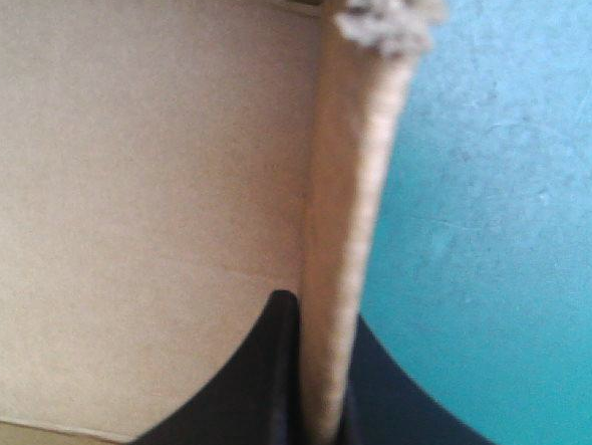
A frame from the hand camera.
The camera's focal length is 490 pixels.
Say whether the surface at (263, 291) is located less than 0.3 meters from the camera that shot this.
Yes

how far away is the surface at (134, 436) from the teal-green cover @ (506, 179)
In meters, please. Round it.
About 0.17 meters

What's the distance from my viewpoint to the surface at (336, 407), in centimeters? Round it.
About 8 centimeters

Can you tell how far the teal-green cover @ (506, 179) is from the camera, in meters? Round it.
About 0.16 meters

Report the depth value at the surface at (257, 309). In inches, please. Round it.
About 7 inches

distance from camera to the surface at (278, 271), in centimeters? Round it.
About 17 centimeters

